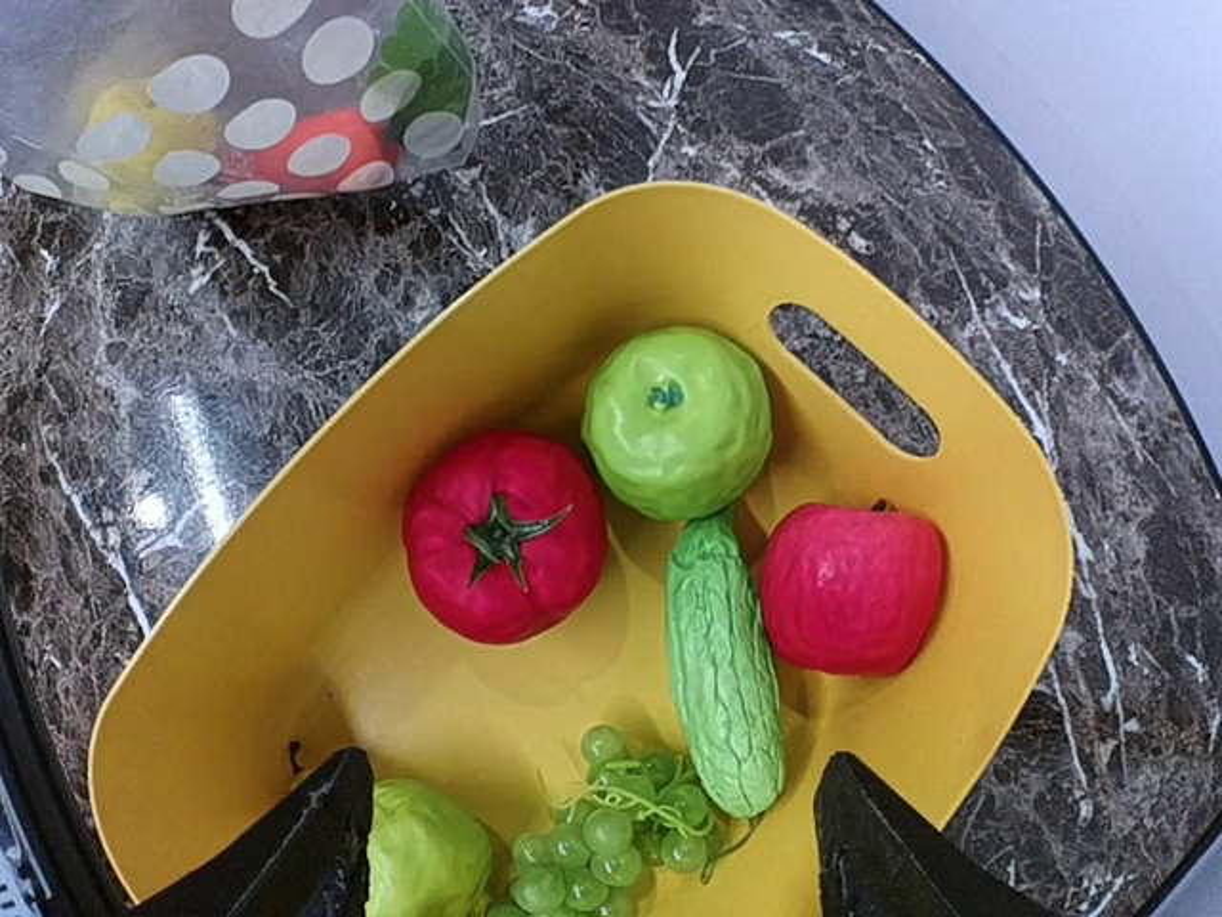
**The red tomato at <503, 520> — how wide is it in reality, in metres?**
about 0.073 m

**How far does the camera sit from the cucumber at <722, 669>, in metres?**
about 0.233 m

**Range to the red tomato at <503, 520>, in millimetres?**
about 220 mm

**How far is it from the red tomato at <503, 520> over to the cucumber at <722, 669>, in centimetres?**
about 9.9 cm

